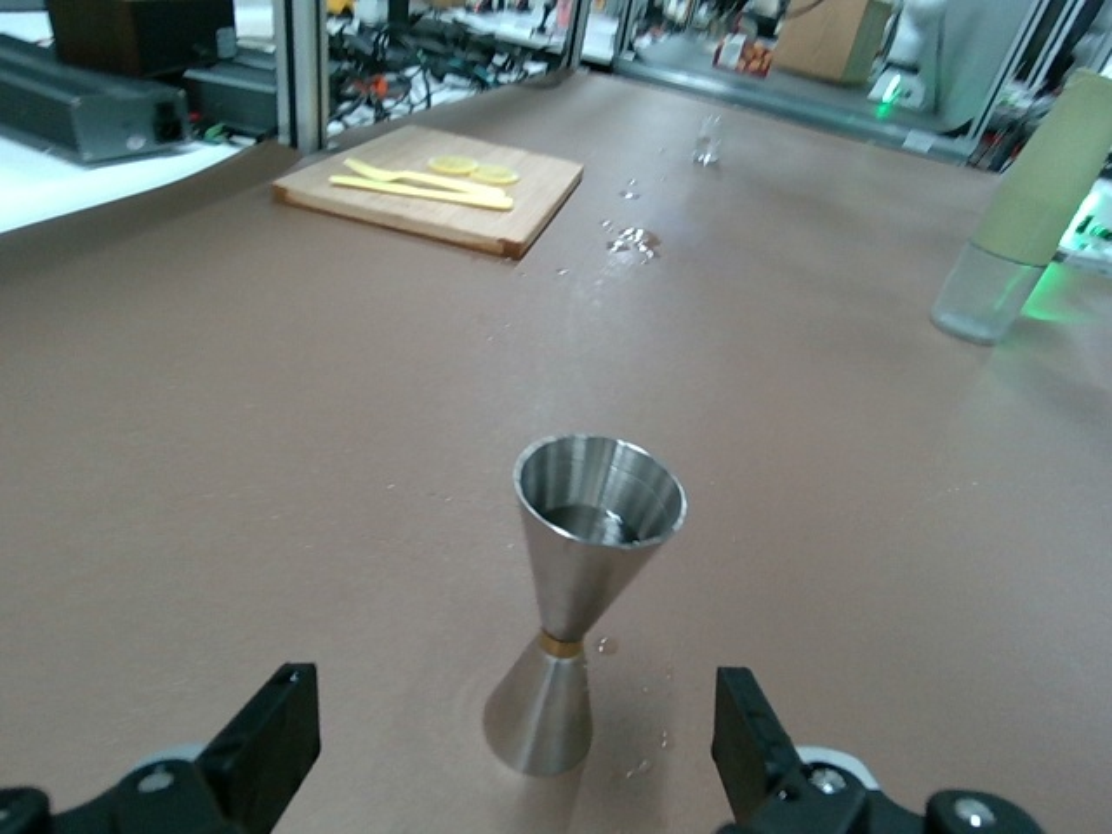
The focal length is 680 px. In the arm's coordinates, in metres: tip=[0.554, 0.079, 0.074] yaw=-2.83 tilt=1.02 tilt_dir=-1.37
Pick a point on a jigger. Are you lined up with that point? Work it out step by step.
Jigger: at (603, 504)
Where the gripper would land if it went straight down: (489, 825)
Error right in the picture ≈ 0.022 m
Error up in the picture ≈ 0.055 m
Picture right, in the arm's axes = (cos(yaw), sin(yaw)) = (cos(-2.83), sin(-2.83)) = (-0.952, -0.307)
Picture up, in the arm's axes = (-sin(yaw), cos(yaw)) = (0.307, -0.952)
Move = error right * picture right + error up * picture up = 0.022 * (-0.952, -0.307) + 0.055 * (0.307, -0.952) = (-0.004, -0.059) m
Goal = tip + move = (0.554, 0.079) + (-0.004, -0.059) = (0.550, 0.020) m
Length of the move = sqrt((-0.004)^2 + (-0.059)^2) = 0.059 m
Lined up (within 0.02 m)? 0.059 >= 0.02, so no
